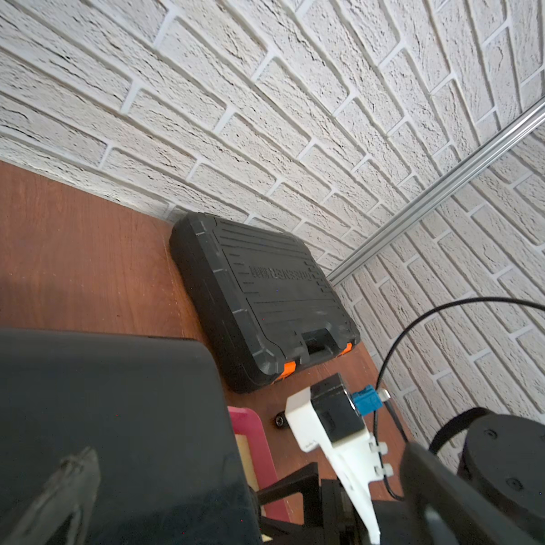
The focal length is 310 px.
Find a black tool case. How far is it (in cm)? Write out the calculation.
Position in the image: (278, 324)
Endpoints: (234, 222), (297, 370)
Apparent size = sqrt((297 - 234)**2 + (370 - 222)**2) = 161 px
True size ~ 25.8 cm
Distance from the camera = focal length * true size / apparent size = 310 * 25.8 / 161 = 49.7 cm
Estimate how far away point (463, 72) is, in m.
0.558
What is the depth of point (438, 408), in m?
0.734
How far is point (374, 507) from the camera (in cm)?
22.6
